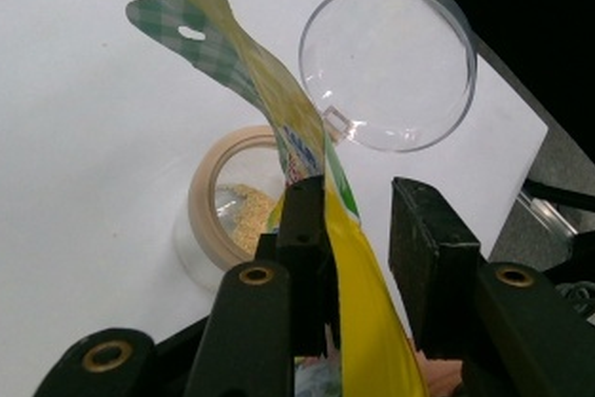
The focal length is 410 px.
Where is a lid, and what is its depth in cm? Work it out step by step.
Position in the image: (388, 56)
Edge pixels: (301, 65), (474, 65)
Apparent size = 474 - 301 = 173 px
Actual size ~ 7.6 cm
Distance from the camera = focal length * actual size / apparent size = 410 * 7.6 / 173 = 18.0 cm
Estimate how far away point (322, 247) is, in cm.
8.4
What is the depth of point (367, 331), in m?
0.074
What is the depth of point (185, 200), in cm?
27.7
